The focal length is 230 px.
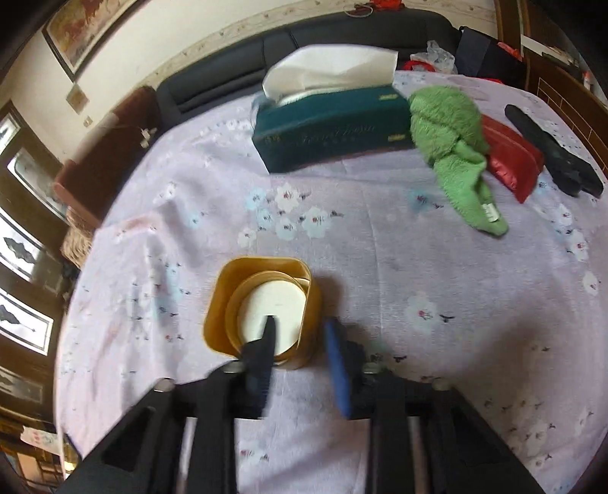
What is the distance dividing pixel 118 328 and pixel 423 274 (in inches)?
11.52

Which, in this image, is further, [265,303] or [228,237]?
[228,237]

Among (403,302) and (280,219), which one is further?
(280,219)

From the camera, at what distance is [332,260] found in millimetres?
158

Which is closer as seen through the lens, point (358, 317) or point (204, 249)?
point (358, 317)

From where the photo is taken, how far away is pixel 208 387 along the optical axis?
0.218 feet

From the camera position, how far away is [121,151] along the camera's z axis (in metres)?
1.014

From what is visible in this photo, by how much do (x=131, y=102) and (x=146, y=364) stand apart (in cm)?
173.0

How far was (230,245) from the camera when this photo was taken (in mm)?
193

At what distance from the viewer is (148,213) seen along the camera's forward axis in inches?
10.11

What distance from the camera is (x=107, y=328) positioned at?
19.9 centimetres

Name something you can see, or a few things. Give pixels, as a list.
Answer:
- gold tin (263,312)

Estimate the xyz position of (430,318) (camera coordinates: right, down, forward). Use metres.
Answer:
(0.078, 0.033, 0.121)

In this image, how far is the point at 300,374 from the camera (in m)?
0.129

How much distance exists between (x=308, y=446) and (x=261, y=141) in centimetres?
23.2

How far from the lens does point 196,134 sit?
0.342 m

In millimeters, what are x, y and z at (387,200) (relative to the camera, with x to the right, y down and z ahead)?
(67, -48, 166)

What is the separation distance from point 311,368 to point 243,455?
79 millimetres
